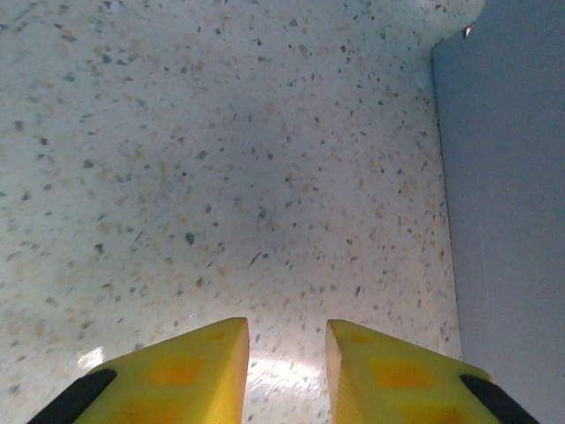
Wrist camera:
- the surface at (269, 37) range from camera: 4.8 inches.
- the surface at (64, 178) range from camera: 4.0 inches.
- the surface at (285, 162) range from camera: 5.0 inches.
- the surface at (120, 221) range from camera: 4.3 inches.
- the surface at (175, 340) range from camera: 3.0 inches.
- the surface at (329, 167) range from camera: 5.3 inches.
